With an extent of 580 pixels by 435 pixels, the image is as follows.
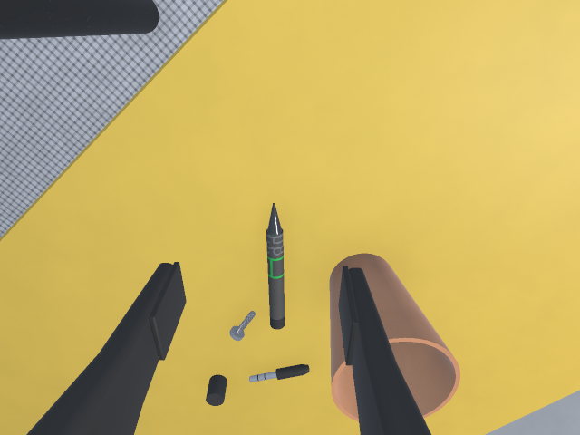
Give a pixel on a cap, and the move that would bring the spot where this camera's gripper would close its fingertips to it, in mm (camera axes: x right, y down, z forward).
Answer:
[217, 391], offset (-65, 155, 258)

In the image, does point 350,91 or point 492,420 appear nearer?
point 350,91

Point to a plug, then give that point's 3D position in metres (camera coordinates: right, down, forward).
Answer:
[282,373], at (-0.008, 0.162, 0.384)

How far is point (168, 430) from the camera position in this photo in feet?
1.430

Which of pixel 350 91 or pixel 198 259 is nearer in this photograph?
pixel 350 91

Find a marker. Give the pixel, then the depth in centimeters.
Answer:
[275,270], 31.9 centimeters

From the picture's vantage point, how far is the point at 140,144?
280mm

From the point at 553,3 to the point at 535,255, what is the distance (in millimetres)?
203

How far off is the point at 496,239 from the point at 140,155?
12.11 inches

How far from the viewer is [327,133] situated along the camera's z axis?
0.280m

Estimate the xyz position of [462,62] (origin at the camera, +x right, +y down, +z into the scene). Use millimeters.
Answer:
(121, -109, 260)

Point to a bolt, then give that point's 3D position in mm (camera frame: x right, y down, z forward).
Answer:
[239,329], at (-48, 107, 354)

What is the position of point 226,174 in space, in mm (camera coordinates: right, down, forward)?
(-51, -34, 293)

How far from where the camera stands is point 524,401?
42.8 centimetres

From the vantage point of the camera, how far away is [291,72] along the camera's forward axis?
0.260 metres

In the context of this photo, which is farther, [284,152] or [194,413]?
[194,413]

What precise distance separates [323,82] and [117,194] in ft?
0.604

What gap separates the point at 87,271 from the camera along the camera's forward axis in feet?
1.086

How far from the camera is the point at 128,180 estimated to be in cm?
29.3

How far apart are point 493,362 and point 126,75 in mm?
1049

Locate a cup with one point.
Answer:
(400, 324)

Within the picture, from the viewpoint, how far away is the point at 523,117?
0.278 m
